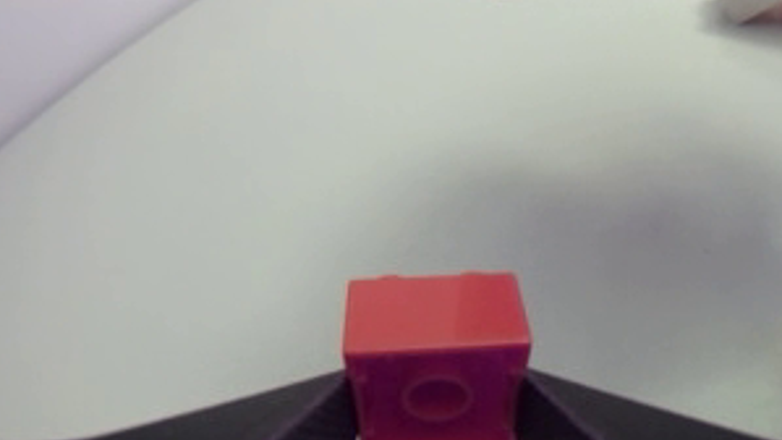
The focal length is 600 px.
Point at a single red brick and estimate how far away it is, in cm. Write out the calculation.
Position in the image: (435, 357)
Endpoints: (346, 364), (527, 364)
Size in the image = 527 - 346 = 181 px
True size ~ 3.2 cm
Distance = focal length * true size / size in the image = 600 * 3.2 / 181 = 10.6 cm
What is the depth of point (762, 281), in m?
0.166
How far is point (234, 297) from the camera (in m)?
0.237
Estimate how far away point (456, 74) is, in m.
0.288
